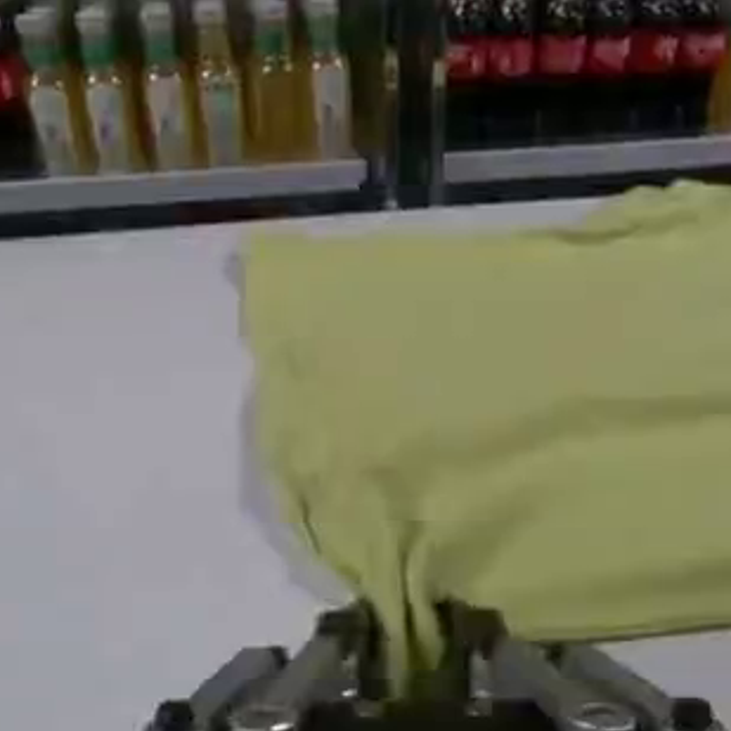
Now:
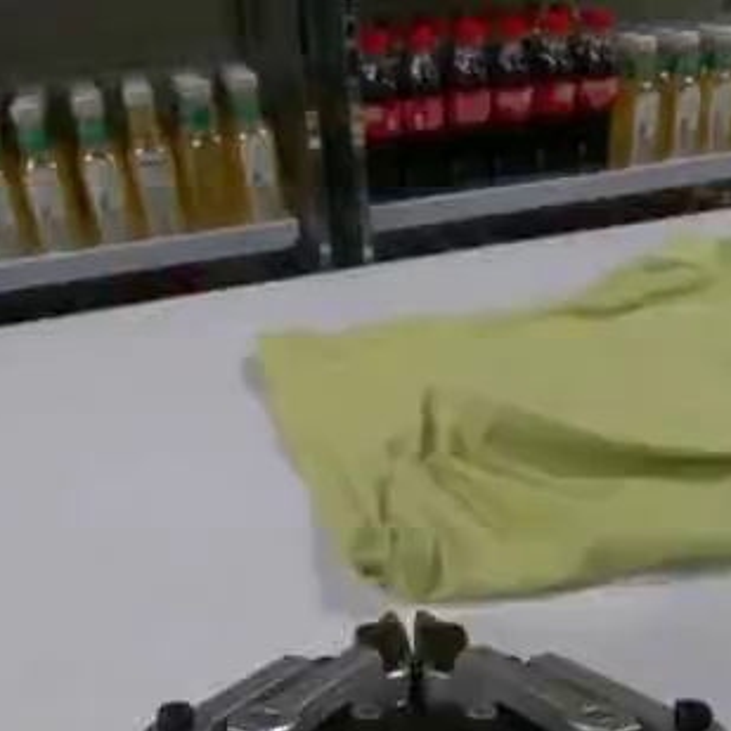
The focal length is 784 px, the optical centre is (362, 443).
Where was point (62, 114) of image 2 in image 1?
[130, 27]
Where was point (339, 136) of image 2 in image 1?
[419, 76]
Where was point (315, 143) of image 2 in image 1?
[394, 83]
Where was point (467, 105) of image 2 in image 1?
[558, 52]
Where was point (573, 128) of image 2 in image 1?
[672, 87]
